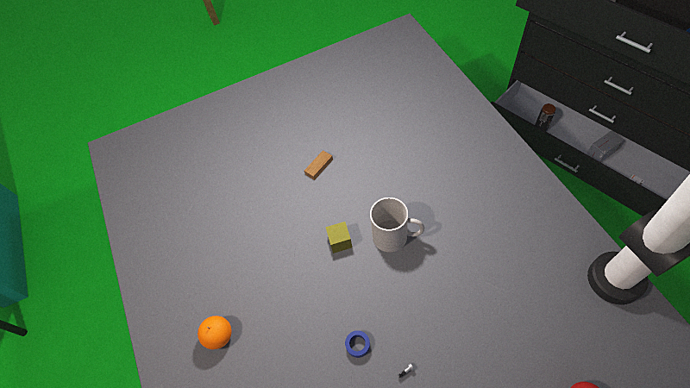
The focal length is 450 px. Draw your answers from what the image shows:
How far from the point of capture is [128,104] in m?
2.486

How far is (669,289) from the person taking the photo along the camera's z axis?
5.554 ft

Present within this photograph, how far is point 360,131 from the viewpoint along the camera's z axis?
3.945ft

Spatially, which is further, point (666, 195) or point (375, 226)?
point (666, 195)

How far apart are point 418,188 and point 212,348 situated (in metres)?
0.579

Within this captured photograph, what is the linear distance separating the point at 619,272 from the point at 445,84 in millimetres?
656

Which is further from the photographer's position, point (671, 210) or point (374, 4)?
point (374, 4)

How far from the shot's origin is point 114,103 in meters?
2.504

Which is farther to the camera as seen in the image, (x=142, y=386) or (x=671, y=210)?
(x=142, y=386)

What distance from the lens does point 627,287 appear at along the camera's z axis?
2.887 feet

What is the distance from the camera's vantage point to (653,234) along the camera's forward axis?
0.716 meters

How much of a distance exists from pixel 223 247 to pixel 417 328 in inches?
18.79

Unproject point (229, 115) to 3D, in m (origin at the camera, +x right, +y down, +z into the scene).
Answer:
(-0.321, -0.220, 1.279)

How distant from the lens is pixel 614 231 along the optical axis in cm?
183.4

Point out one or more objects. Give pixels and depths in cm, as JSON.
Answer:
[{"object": "mug", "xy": [391, 219], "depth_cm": 104.3}, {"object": "cube", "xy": [339, 237], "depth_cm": 99.6}, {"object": "block", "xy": [318, 165], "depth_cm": 113.6}]

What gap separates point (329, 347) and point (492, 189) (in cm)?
52.2

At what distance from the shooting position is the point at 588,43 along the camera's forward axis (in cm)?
170.5

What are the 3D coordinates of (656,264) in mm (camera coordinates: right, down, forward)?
(518, 117, 746)
